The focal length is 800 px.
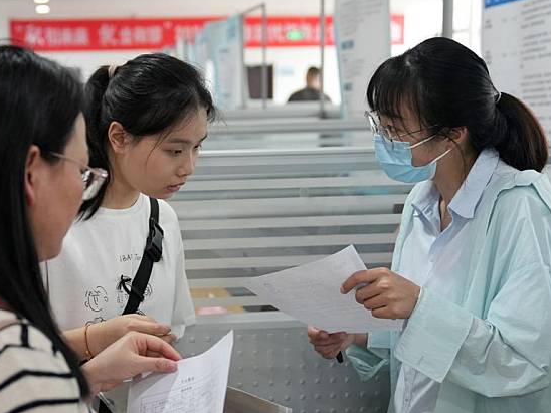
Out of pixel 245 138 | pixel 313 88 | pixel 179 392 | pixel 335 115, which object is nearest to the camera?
pixel 179 392

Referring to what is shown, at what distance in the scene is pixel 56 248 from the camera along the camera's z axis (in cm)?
101

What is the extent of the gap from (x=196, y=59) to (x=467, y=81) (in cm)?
1099

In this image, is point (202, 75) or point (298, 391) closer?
point (202, 75)

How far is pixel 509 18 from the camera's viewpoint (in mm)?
3346

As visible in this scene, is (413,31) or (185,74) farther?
(413,31)

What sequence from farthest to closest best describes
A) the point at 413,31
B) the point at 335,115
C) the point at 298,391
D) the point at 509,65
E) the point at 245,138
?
1. the point at 413,31
2. the point at 335,115
3. the point at 245,138
4. the point at 509,65
5. the point at 298,391

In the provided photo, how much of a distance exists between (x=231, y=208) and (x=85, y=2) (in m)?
14.2

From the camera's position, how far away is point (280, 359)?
2.09m

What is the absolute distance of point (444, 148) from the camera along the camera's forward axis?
1.72 m

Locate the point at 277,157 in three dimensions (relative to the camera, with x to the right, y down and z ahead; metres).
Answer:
(0.00, -0.13, 2.17)

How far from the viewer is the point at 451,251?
1680 mm

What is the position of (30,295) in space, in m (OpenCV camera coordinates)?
(-0.28, 0.10, 0.93)

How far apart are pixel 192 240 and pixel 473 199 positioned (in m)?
0.79

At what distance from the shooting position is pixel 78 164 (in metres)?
0.99

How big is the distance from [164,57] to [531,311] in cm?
91

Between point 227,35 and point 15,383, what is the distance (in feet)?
25.4

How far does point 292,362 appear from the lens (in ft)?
6.86

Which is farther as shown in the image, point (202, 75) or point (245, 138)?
point (245, 138)

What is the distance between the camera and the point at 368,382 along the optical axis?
209 centimetres

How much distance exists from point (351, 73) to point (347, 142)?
29.0 inches

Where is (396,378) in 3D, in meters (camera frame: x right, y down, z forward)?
(0.28, 0.40, 1.87)

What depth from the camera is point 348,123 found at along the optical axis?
4.68 m
